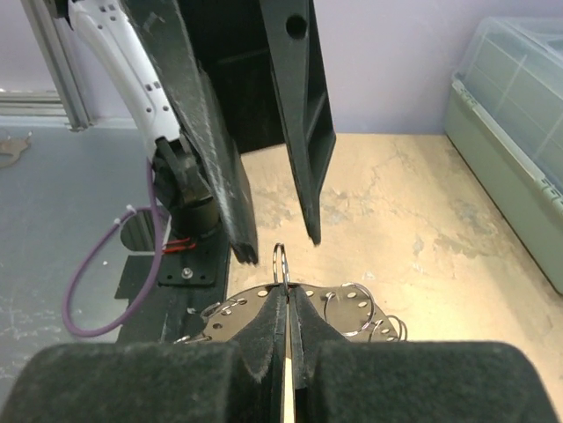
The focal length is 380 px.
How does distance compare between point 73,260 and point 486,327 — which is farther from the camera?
point 73,260

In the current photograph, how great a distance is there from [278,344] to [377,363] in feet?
0.184

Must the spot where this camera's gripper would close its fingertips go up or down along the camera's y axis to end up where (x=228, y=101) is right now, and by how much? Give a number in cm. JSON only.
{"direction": "up", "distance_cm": 8.0}

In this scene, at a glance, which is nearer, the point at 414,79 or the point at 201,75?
the point at 201,75

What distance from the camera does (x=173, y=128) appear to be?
431 mm

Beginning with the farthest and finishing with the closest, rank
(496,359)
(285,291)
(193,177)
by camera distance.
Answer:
(193,177)
(285,291)
(496,359)

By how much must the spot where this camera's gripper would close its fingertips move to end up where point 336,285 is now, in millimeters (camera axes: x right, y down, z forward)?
(66, 64, 331)

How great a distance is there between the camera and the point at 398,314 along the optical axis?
449 millimetres

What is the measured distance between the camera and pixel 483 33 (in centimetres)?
59.7

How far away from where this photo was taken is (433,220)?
22.20 inches

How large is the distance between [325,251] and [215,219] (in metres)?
0.153

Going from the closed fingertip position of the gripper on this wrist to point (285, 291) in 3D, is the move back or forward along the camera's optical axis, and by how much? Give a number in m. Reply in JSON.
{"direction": "back", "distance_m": 0.018}

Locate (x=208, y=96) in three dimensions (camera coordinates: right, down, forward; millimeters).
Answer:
(-28, -44, 148)

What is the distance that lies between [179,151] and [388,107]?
0.453 meters

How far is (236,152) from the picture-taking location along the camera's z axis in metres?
0.170

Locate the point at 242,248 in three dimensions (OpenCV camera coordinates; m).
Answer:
(-0.014, 0.013, 0.140)

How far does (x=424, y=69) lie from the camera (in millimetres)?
678

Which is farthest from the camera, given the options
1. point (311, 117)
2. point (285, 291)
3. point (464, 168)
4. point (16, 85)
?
point (16, 85)

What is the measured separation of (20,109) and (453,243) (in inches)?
32.53

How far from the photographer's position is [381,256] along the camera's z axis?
0.513m

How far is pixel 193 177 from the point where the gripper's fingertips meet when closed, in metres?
0.305

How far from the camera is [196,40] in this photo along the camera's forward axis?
158mm

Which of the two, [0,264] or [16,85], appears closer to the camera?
[0,264]

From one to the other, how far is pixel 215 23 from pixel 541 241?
50.4 cm

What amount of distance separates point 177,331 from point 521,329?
0.398 m

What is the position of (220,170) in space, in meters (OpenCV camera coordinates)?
(-0.023, -0.015, 0.143)

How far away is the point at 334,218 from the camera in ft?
1.850
